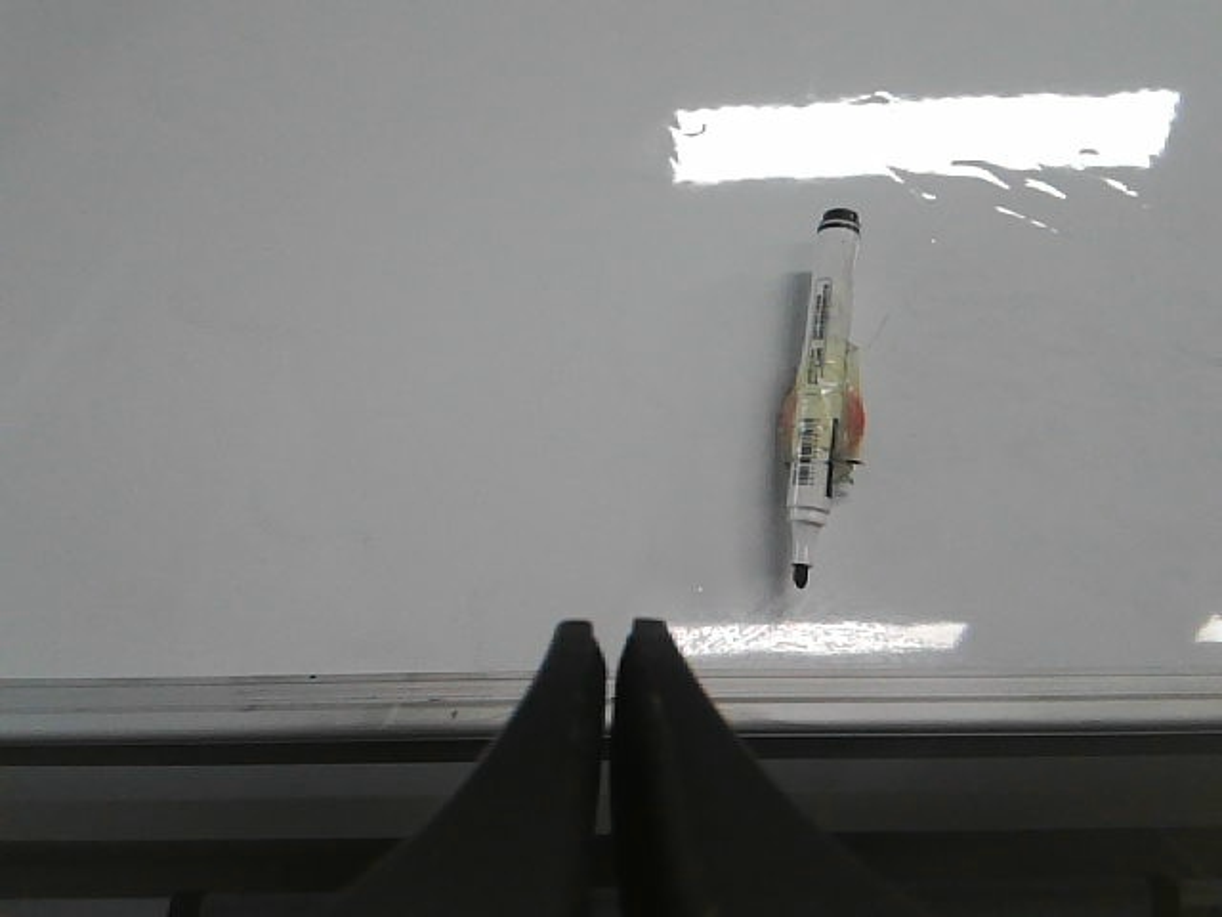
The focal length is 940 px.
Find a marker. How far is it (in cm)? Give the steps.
Pixel: (829, 419)
Edges: (817, 533), (846, 211)
Apparent size = sqrt((846 - 817)^2 + (533 - 211)^2) = 323 px
Physical size: about 11.6 cm
Depth = focal length * physical size / apparent size = 940 * 11.6 / 323 = 33.8 cm
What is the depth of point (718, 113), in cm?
38.6
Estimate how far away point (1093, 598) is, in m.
0.331
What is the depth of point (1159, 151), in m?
0.386
